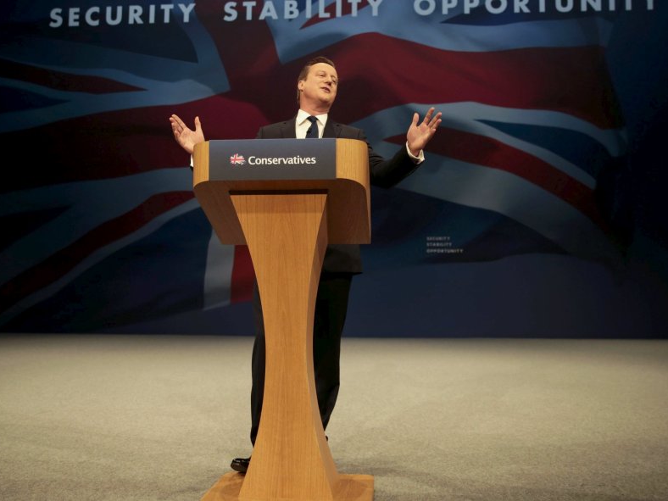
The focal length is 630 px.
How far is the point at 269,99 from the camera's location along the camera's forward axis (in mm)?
5702

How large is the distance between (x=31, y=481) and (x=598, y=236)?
499cm

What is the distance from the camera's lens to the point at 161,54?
228 inches

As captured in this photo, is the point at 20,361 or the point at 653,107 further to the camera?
the point at 653,107

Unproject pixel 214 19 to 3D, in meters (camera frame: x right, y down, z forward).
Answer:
(-1.11, -2.14, 5.79)

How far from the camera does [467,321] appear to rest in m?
5.50

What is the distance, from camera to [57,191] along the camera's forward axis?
5805mm

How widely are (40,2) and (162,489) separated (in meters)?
5.81

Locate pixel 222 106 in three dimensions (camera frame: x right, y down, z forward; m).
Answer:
(-1.03, -1.33, 5.73)

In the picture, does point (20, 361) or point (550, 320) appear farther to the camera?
point (550, 320)

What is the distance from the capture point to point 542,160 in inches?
218

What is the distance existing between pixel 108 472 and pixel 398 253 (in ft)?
13.4

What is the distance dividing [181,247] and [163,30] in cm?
205

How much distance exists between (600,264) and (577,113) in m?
1.34

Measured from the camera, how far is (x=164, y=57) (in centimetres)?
579

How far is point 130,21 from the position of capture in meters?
5.83

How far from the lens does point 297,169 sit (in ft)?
4.20

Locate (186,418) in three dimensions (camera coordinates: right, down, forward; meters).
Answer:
(-0.57, 0.65, 2.39)

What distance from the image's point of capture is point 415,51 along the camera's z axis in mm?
5657

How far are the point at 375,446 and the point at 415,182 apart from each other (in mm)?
3814

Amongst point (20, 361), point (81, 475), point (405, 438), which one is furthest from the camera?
point (20, 361)

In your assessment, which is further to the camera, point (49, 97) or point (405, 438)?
point (49, 97)

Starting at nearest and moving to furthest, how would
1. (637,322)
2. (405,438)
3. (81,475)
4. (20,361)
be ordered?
(81,475), (405,438), (20,361), (637,322)
